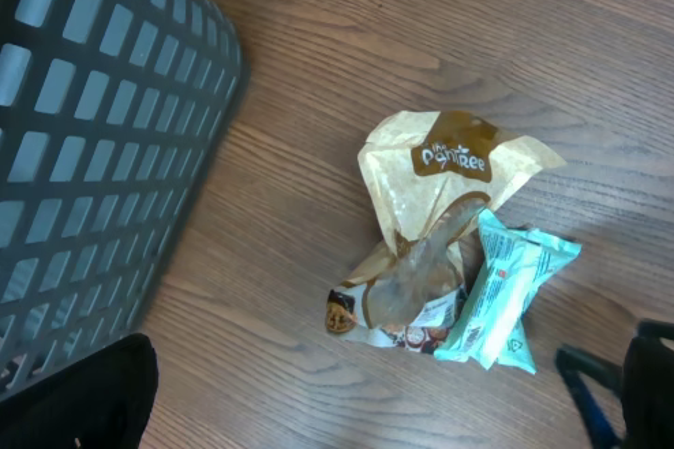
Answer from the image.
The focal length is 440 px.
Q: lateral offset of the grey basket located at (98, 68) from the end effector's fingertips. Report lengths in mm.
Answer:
154 millimetres left.
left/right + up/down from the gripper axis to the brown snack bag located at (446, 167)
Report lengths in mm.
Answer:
46 millimetres right, 46 millimetres down.
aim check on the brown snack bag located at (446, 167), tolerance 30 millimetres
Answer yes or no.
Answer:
No.
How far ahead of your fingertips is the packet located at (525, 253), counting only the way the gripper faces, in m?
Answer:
0.223 metres.
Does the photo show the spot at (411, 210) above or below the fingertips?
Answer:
Above.
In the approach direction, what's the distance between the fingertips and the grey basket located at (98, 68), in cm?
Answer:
17.4 centimetres.
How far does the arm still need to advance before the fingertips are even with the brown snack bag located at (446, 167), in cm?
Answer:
23.4 centimetres.
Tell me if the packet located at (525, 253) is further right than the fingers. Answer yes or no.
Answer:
Yes.
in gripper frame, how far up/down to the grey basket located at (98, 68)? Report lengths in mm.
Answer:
34 millimetres up.
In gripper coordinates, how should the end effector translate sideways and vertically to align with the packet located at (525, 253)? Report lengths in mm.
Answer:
110 millimetres right, 113 millimetres down.
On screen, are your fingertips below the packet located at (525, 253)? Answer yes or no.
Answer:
Yes.
